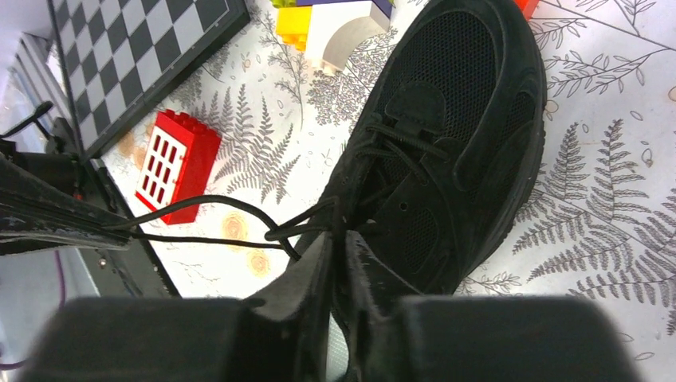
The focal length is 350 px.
Which one is more distant from the lens: the point at column 479, row 20 or the point at column 237, row 126?
A: the point at column 479, row 20 B: the point at column 237, row 126
B
Say whether the point at column 161, row 139 is located less than 10 inches from the camera that shot this.
A: No B: Yes
A
The point at column 289, row 291 vs the point at column 136, row 33, which is nearer the lens?
A: the point at column 289, row 291 B: the point at column 136, row 33
A
Which is nearer to the camera, would you say: the point at column 44, row 140 or the point at column 76, row 181?
A: the point at column 44, row 140 B: the point at column 76, row 181
B
